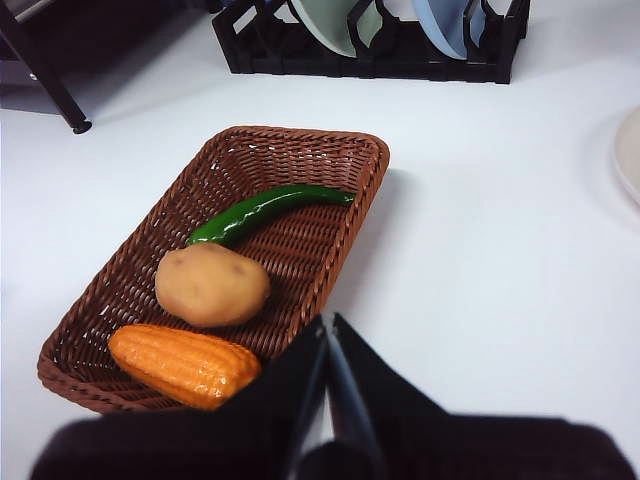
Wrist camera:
- So how far away from us is the tan potato seen at 210,285 in this picture (cm)? Format: JSON
- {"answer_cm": 32.4}
- Give me the longest visible dimension of the tan potato seen at 210,285. Measure in cm. Format: JSON
- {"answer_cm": 8.5}
- Test: the tan potato seen at 210,285 width greater than 10 centimetres? Format: JSON
- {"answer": false}
